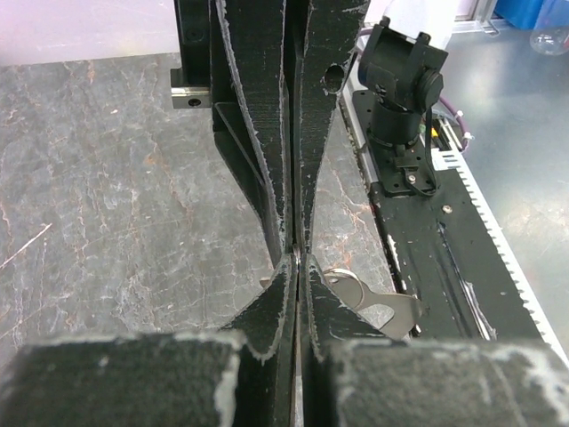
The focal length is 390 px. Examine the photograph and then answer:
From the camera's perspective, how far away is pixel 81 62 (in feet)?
2.139

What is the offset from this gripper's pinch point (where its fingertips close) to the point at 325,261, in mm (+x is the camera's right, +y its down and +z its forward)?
(38, 31, 256)

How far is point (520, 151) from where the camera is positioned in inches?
19.14

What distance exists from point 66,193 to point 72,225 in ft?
0.174

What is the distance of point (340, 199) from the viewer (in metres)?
0.454

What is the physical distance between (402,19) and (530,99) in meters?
0.304

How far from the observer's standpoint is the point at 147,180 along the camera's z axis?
19.12 inches

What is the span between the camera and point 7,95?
60.3 centimetres

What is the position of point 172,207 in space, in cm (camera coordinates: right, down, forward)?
(-13.1, -0.7, 45.8)

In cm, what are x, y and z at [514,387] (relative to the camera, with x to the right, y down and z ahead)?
(1.9, 1.4, 3.0)

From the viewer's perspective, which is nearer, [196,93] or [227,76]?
[227,76]

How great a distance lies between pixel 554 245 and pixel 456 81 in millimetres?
303

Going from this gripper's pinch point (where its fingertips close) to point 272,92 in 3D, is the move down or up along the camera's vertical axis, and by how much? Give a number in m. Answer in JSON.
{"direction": "up", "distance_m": 0.060}

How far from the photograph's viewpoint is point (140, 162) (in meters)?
0.505

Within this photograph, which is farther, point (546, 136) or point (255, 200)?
point (546, 136)

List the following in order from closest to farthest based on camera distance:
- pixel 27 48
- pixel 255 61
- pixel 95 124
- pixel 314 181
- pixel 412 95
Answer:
1. pixel 255 61
2. pixel 314 181
3. pixel 412 95
4. pixel 95 124
5. pixel 27 48

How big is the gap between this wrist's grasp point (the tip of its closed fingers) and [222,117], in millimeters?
69

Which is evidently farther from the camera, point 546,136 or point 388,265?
point 546,136

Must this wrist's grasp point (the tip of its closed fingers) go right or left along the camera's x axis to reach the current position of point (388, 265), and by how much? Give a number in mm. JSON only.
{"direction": "right", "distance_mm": 104}

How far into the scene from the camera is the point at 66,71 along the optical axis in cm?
63.6

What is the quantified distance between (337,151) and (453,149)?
15.4cm

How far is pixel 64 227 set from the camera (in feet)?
1.465

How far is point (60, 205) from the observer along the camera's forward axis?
46.6cm

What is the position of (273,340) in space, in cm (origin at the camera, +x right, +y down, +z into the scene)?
(-0.2, 2.4, 7.3)

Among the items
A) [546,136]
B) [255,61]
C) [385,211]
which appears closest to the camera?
[255,61]

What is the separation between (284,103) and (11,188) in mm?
488

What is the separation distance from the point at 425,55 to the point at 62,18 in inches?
23.50
